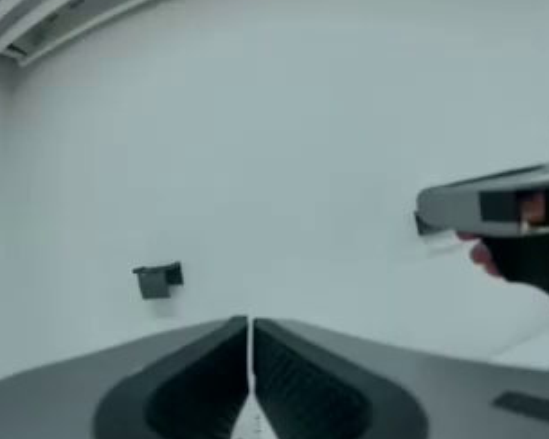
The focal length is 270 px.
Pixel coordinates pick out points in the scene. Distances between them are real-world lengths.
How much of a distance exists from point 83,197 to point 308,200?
1156mm

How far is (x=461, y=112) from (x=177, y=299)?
4.710ft

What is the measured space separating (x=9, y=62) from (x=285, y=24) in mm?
2273

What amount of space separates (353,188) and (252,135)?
0.470 m

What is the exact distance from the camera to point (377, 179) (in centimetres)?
102.1

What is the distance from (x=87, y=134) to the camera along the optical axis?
1274mm

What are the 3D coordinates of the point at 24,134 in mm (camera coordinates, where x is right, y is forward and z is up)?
(-1726, 1375, 572)

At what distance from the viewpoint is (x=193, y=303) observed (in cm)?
109.5

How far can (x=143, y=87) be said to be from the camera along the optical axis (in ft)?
4.078

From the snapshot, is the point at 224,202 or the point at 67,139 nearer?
the point at 224,202

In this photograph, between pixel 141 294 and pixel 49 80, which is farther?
pixel 49 80

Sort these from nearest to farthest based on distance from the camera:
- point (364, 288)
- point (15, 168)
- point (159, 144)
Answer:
point (364, 288), point (159, 144), point (15, 168)

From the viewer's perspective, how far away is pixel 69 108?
132.1 cm

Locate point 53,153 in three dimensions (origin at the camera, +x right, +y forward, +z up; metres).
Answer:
(-1.338, 1.308, 0.384)

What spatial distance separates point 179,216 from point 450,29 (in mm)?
1543

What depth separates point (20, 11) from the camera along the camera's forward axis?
1077 millimetres

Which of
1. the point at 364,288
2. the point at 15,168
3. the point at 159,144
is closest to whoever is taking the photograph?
the point at 364,288

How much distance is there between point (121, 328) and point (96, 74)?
4.838 feet

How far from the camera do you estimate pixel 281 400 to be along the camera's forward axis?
92 millimetres

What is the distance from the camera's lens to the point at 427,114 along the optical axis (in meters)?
1.006

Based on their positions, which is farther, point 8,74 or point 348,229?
point 8,74

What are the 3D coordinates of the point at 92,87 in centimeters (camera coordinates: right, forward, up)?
(-108.6, 130.8, 79.3)

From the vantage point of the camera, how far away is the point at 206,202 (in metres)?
1.127
